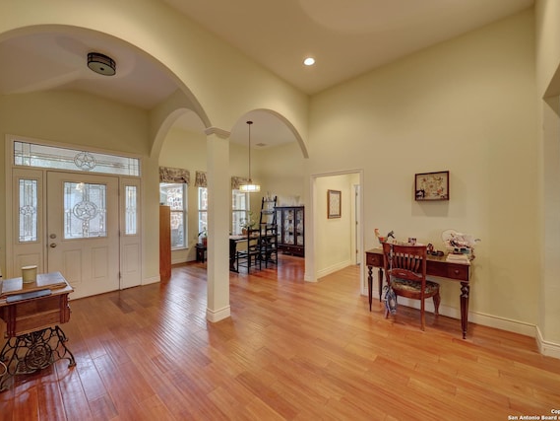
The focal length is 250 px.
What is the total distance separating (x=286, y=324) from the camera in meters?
2.92

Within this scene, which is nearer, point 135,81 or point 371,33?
point 371,33

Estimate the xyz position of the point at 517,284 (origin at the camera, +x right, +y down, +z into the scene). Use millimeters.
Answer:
(2613, 816, 2733)

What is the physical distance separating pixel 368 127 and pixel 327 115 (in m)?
0.83

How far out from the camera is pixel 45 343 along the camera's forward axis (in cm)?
215

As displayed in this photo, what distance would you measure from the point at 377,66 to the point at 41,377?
5.24m

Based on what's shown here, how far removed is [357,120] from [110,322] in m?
4.48

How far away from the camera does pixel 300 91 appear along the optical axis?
4.41 m

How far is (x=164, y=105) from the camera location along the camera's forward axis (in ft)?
13.9

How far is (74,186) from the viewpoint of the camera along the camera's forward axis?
383 cm

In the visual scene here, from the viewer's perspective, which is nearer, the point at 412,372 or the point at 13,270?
the point at 412,372

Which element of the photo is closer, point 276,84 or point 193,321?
point 193,321

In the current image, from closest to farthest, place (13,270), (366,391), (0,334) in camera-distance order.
1. (366,391)
2. (0,334)
3. (13,270)

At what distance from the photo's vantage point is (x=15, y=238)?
331 centimetres

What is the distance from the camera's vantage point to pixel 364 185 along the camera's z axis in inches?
152

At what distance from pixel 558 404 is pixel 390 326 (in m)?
1.32

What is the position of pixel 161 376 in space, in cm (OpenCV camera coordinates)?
(-98, 138, 203)

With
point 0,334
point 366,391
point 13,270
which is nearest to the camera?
point 366,391

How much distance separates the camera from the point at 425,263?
2756 millimetres

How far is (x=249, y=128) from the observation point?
6.18 m

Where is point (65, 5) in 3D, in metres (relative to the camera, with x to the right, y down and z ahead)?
(-1.62, -1.55, 1.84)

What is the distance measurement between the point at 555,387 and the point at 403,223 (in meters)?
2.02

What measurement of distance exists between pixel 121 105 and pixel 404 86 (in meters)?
4.67
